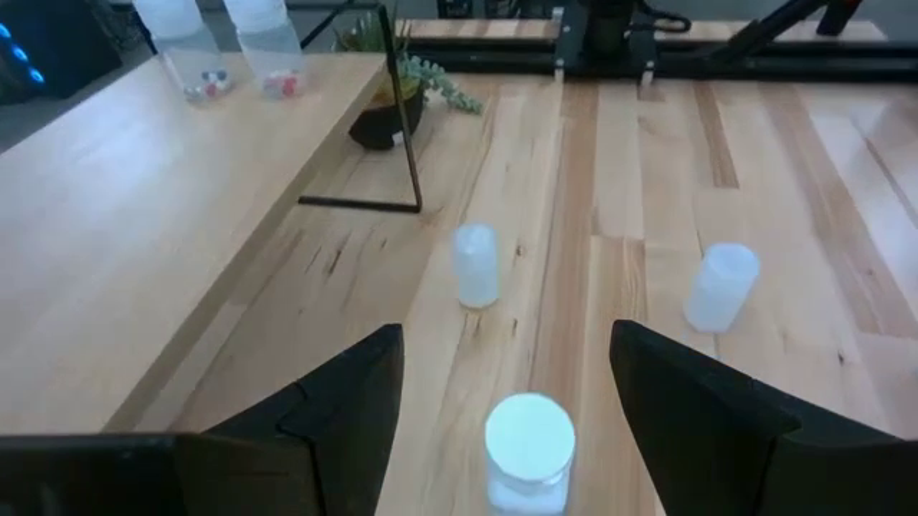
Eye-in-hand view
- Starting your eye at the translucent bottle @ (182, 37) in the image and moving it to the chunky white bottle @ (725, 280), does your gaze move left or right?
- right
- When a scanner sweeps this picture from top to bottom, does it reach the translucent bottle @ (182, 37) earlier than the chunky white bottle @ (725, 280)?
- yes
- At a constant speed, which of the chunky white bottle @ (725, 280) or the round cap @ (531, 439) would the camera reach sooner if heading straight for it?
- the round cap
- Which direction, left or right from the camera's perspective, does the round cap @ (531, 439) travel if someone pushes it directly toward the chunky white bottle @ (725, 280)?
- right
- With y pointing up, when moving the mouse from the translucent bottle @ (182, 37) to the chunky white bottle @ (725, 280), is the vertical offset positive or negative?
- negative
